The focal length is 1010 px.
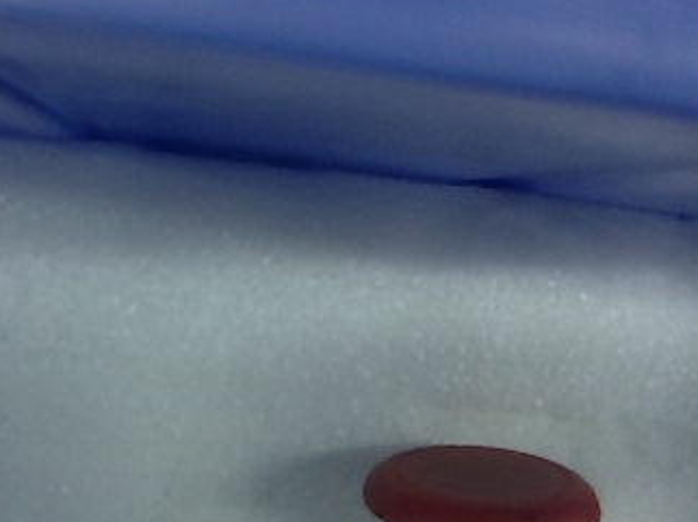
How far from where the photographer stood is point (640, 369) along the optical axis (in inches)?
7.64

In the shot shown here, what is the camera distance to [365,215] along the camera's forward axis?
0.183 meters

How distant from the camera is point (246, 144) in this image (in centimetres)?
15.3

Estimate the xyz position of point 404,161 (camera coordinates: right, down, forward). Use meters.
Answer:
(0.008, -0.015, 0.151)

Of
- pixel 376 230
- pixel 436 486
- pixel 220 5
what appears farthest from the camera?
pixel 376 230

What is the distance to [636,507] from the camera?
19.6 centimetres

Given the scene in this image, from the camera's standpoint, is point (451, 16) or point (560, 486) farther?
point (560, 486)

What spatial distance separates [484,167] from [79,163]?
7.2 cm

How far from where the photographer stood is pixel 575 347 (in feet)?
0.628

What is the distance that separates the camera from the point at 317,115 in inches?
4.28

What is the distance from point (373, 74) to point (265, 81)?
1.3cm

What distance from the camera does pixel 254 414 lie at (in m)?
0.182

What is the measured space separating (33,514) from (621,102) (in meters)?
0.137

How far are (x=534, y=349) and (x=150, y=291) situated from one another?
7.2 centimetres

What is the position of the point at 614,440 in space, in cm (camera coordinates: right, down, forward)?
(5.1, 3.4, 19.4)

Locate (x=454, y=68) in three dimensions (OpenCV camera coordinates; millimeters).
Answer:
(8, -14, 77)

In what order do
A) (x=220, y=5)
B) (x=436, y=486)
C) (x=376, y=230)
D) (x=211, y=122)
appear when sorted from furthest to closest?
(x=376, y=230) → (x=436, y=486) → (x=211, y=122) → (x=220, y=5)

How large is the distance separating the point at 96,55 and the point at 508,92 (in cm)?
3.4

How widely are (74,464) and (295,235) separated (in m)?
0.058

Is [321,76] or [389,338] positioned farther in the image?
[389,338]

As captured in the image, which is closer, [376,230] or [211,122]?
[211,122]

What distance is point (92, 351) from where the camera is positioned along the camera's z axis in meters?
0.177

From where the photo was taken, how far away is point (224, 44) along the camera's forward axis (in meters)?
0.075
